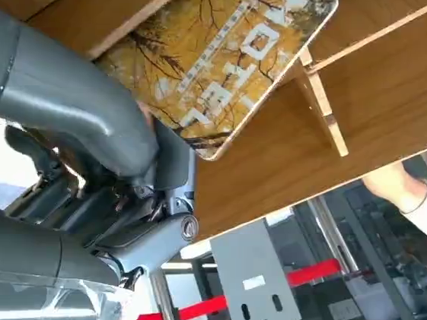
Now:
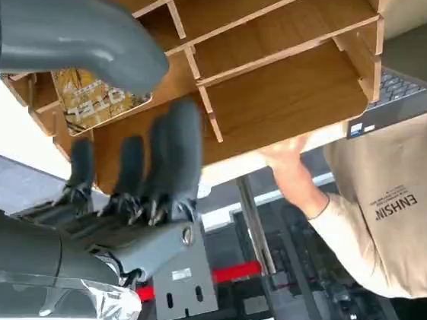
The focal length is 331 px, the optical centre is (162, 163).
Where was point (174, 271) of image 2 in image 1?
[245, 280]
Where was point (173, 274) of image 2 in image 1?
[245, 283]
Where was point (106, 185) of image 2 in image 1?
hidden
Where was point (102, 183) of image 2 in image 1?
hidden
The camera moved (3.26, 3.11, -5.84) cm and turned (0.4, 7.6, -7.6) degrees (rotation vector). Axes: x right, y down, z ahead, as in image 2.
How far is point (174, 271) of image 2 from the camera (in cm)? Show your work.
Match in image 1: (245, 280)
Lens distortion: small
Without the rotation = (245, 280) rotated by (-0.4, -7.6, 7.6) degrees = (184, 287)
Disparity in y = 287 − 271 = 16 px
Pixels from centre = 287 − 163 = 124 px
Depth = (focal length × move down − pixels from centre × move ahead) ÷ disparity = (331 × 3.11 − 124 × (-5.84)) ÷ 16 = (1029.41 − (-724.16)) ÷ 16 = 1753.57 ÷ 16 = 109.6 cm
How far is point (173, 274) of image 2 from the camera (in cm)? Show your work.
Match in image 1: (245, 283)
Lens distortion: small
Without the rotation = (245, 283) rotated by (-0.4, -7.6, 7.6) degrees = (184, 290)
Disparity in y = 290 − 274 = 16 px
Pixels from centre = 290 − 163 = 127 px
Depth = (focal length × move down − pixels from centre × move ahead) ÷ disparity = (331 × 3.11 − 127 × (-5.84)) ÷ 16 = (1029.41 − (-741.68)) ÷ 16 = 1771.09 ÷ 16 = 110.7 cm
